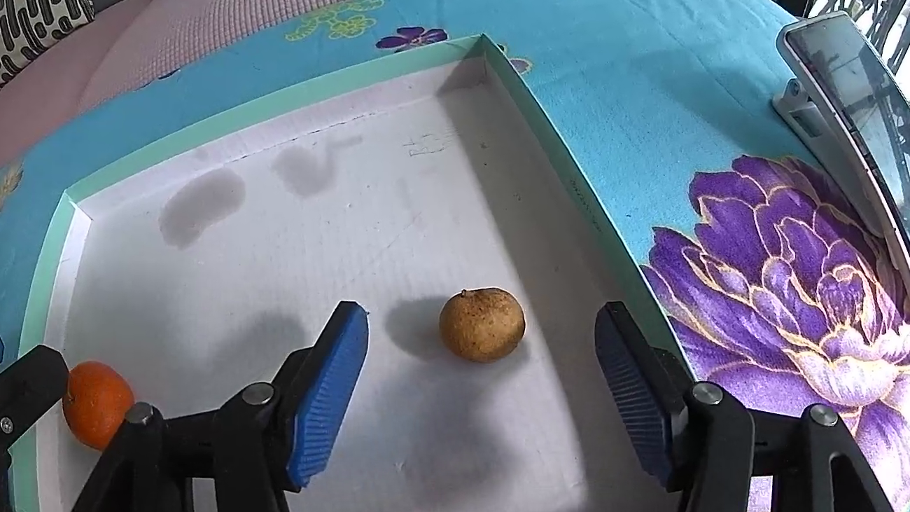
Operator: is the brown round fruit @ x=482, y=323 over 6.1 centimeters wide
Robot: no
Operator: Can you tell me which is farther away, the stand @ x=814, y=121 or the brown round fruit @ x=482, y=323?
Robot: the stand
